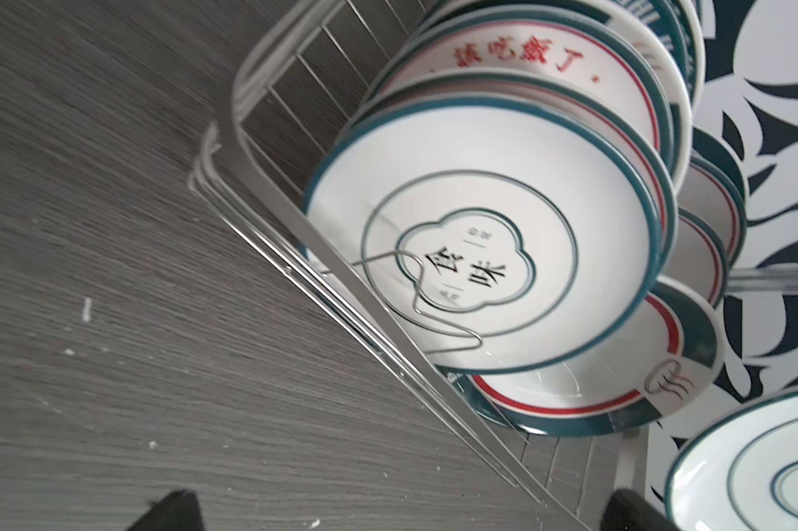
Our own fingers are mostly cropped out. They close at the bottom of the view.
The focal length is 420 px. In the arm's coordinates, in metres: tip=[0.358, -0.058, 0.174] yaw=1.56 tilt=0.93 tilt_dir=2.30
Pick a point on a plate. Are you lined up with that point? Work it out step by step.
Plate: at (517, 212)
Where the gripper would land if lowered vertically: (162, 413)
Error right in the image: about 0.118 m
Error up in the image: about 0.092 m
Image right, in the arm's axes = (cos(yaw), sin(yaw)) = (cos(1.56), sin(1.56)) = (0.011, 1.000)
Image up, in the arm's axes = (-sin(yaw), cos(yaw)) = (-1.000, 0.011)
Move = error right * image right + error up * image up = 0.118 * (0.011, 1.000) + 0.092 * (-1.000, 0.011) = (-0.091, 0.119) m
Target = tip + move = (0.358, -0.058) + (-0.091, 0.119) = (0.267, 0.061) m
Distance to move = sqrt((-0.091)^2 + 0.119^2) = 0.150 m
Lined up (within 0.02 m)? 0.150 >= 0.02, so no
